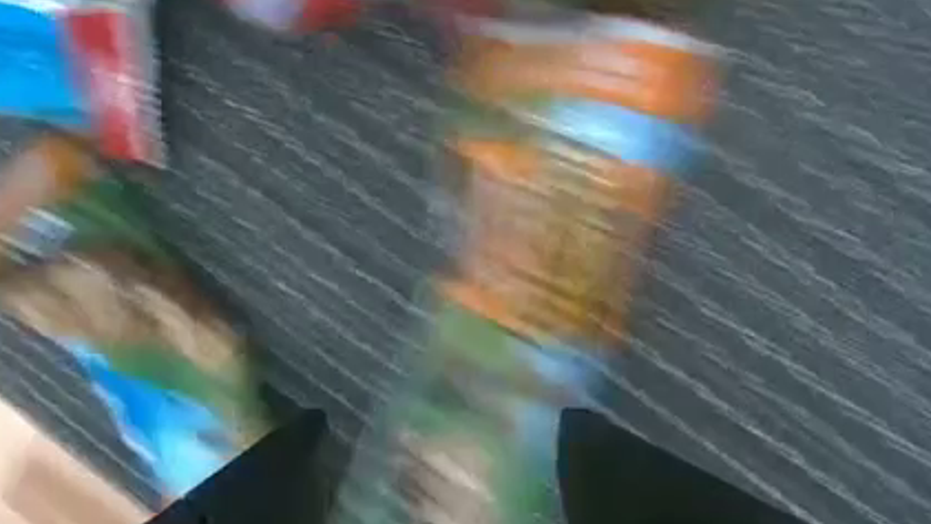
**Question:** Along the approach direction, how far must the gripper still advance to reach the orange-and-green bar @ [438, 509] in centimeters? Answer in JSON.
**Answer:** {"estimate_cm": 2.7}

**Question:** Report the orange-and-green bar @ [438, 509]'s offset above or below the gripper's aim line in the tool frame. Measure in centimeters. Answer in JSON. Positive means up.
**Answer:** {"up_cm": -3.3}

